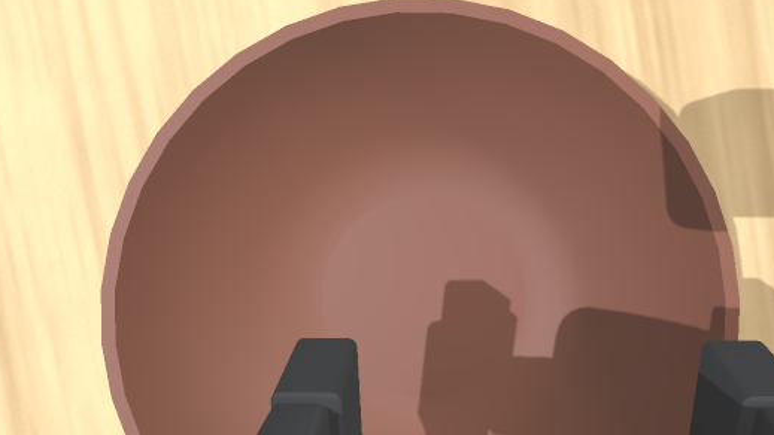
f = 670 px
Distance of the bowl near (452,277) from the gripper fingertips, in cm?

6.7cm

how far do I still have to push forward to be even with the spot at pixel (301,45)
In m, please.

0.046m

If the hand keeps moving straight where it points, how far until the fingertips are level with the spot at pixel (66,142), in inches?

3.0in

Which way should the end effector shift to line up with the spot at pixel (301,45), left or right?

left

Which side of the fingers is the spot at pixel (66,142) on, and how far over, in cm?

left 11.9cm

